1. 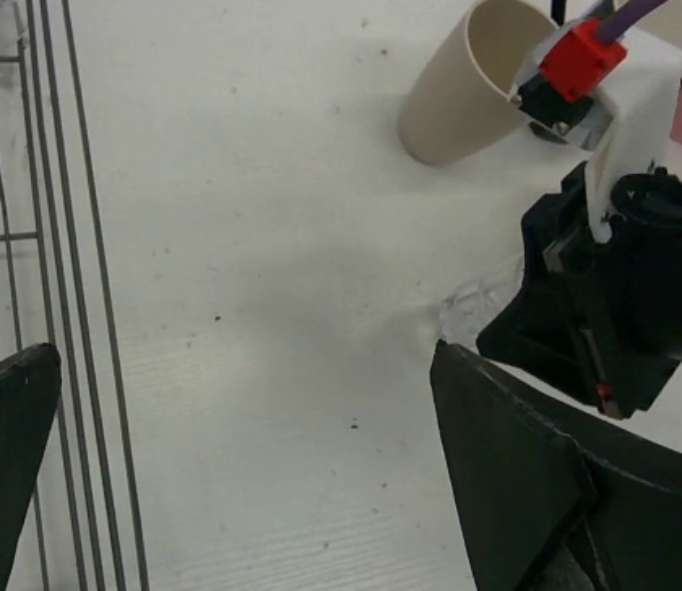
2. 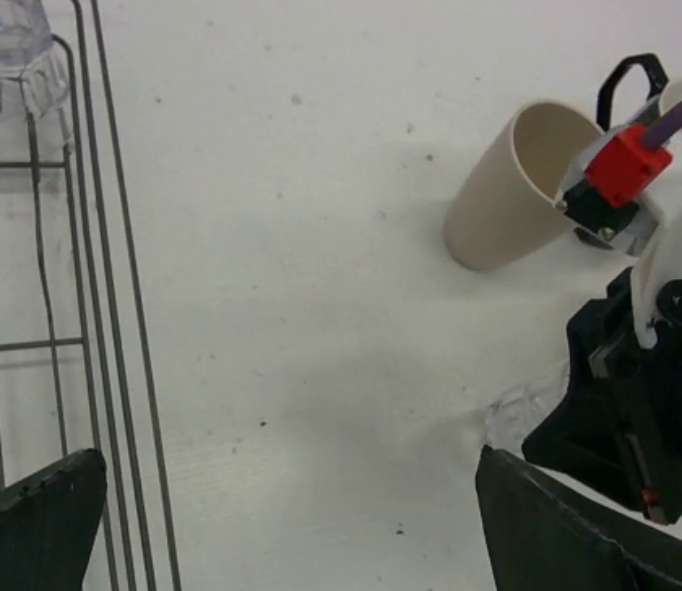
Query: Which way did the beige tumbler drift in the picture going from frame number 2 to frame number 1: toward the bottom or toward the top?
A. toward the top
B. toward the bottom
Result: A.
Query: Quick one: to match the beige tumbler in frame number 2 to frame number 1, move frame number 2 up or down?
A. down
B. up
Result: B.
